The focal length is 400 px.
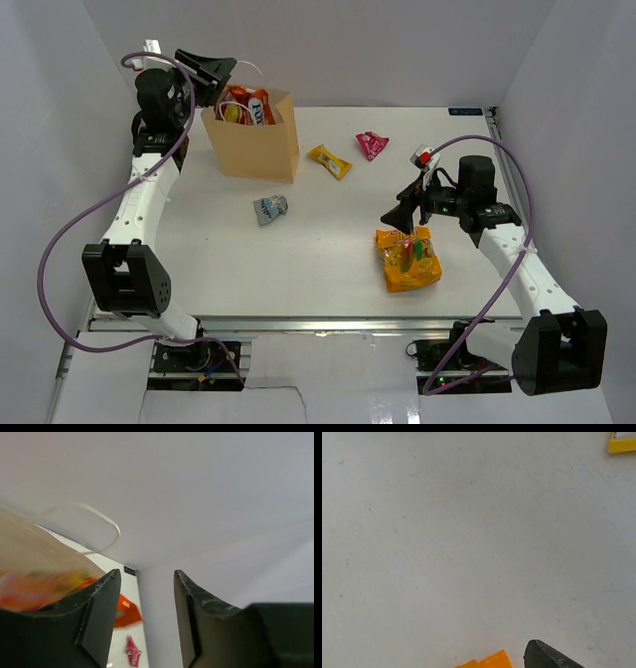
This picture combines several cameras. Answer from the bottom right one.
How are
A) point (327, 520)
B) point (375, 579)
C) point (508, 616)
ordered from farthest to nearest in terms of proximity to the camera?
point (327, 520) > point (375, 579) > point (508, 616)

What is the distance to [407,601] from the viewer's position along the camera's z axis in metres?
0.34

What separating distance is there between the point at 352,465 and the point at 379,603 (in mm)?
153

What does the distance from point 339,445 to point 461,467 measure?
13.7 centimetres

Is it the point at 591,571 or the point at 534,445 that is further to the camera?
the point at 534,445

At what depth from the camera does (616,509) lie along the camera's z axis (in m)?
0.35

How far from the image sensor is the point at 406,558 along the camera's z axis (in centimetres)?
36.0

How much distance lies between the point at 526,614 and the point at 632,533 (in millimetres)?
110

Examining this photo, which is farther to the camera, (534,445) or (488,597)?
(534,445)

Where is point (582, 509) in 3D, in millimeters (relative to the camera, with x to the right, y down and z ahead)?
(87, -33, 359)

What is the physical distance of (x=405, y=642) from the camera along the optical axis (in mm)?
328

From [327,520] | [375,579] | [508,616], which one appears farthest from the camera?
[327,520]

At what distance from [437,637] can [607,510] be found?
0.585ft

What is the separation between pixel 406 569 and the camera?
356mm

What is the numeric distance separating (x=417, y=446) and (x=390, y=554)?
11.6cm

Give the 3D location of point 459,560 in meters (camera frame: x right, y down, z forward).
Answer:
(-0.018, 0.010, 0.353)

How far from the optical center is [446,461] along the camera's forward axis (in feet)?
1.30

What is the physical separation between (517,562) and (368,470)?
0.18 metres

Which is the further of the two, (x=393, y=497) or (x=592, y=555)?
(x=393, y=497)

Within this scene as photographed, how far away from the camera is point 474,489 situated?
380 millimetres

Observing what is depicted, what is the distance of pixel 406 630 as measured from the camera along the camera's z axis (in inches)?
13.10

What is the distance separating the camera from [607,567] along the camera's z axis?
33.5 centimetres

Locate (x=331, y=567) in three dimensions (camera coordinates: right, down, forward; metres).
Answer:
(-0.139, 0.016, 0.366)
